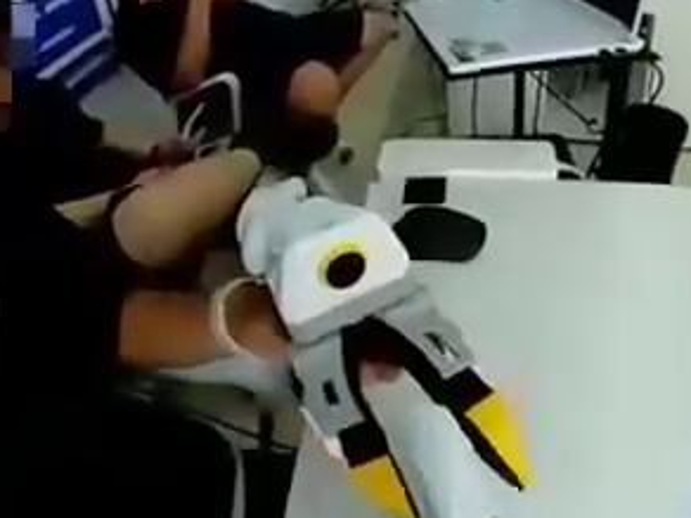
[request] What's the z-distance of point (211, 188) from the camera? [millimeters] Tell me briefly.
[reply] About 909 millimetres.
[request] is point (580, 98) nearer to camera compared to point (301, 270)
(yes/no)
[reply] No.
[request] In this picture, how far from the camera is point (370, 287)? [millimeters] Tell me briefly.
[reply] I'd say 273 millimetres.
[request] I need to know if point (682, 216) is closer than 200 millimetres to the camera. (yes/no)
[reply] No.
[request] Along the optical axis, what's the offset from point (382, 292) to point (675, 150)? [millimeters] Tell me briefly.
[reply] My estimate is 1199 millimetres.
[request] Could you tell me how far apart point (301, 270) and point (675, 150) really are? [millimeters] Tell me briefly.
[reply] I'd say 1751 millimetres.
